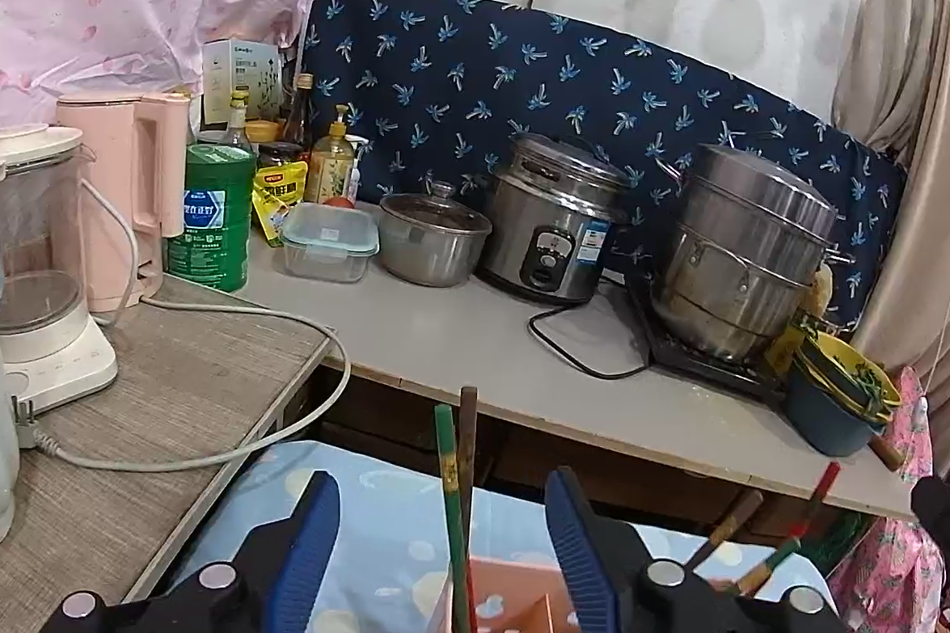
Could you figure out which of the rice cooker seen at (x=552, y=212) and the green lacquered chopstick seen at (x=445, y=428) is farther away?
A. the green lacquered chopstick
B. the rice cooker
B.
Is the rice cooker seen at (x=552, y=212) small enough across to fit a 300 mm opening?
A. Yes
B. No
A.
